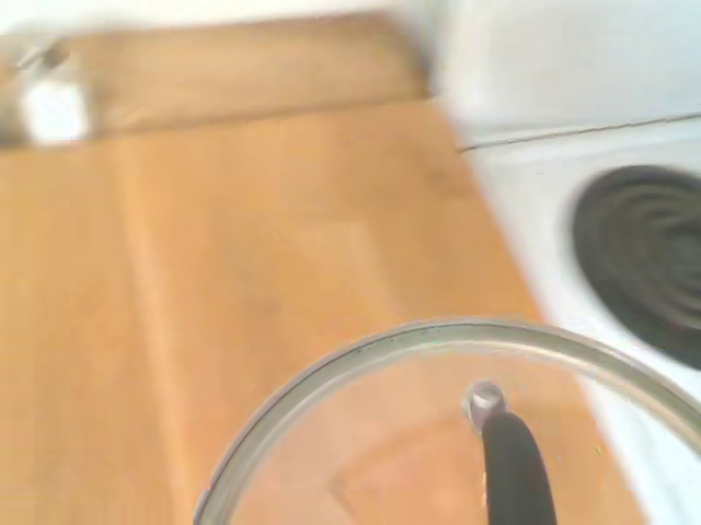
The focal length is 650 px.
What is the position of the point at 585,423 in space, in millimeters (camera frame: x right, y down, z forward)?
(136, 95, 398)

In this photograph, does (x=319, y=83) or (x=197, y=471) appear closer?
(x=197, y=471)

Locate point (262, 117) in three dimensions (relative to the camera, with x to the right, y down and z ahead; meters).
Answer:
(-0.073, -0.112, 0.495)

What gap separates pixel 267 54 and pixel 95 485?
34.6 cm

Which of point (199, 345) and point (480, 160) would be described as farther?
point (480, 160)

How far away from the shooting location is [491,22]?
495mm

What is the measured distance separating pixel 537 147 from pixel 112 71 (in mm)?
335

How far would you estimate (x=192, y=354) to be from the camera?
15.20 inches

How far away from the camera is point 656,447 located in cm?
40.0

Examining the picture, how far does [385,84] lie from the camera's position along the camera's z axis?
53.0 cm

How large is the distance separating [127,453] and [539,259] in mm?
299

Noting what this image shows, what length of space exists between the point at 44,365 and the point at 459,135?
337 mm

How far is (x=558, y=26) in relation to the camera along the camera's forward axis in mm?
509

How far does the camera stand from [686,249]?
0.493m

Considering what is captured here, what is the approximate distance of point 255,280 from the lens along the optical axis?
41.7cm

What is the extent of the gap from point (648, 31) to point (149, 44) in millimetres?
400

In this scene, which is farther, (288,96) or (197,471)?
(288,96)

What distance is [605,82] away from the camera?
56.6 cm

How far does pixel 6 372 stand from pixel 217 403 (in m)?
0.117

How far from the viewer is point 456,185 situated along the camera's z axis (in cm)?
48.5

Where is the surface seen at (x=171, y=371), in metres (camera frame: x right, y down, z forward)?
(-0.108, 0.060, 0.379)
